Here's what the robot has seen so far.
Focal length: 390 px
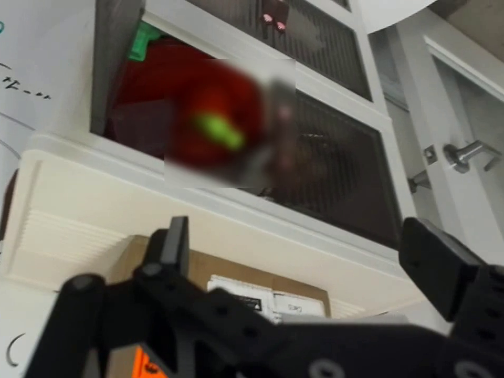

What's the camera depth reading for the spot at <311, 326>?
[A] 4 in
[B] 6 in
A
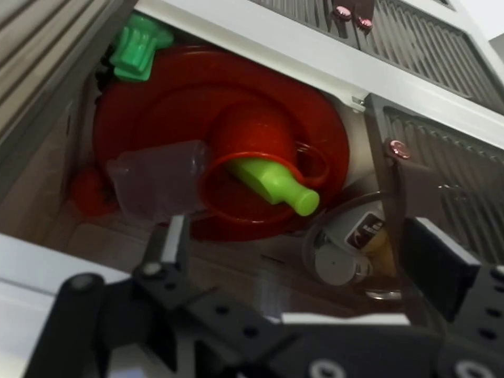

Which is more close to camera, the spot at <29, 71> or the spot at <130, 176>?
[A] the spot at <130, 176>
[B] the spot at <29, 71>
B
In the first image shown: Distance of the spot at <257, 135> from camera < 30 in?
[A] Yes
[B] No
A
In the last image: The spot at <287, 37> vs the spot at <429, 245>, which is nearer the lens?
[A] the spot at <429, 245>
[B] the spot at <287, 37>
A
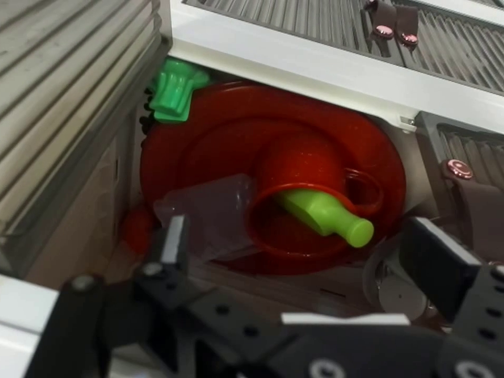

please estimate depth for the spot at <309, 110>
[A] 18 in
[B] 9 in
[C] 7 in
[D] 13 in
D
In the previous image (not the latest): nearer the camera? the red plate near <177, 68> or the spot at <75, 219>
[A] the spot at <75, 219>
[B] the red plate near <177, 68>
B
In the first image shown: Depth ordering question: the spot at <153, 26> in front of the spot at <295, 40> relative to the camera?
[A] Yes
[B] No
A
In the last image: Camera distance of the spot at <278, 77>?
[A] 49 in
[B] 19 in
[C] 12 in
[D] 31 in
C
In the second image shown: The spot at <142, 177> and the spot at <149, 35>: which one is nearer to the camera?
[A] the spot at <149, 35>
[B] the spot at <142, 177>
A
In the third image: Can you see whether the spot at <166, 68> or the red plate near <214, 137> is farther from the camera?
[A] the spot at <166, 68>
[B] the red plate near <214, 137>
B
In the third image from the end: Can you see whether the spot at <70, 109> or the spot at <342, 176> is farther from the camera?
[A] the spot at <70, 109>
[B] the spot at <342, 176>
B
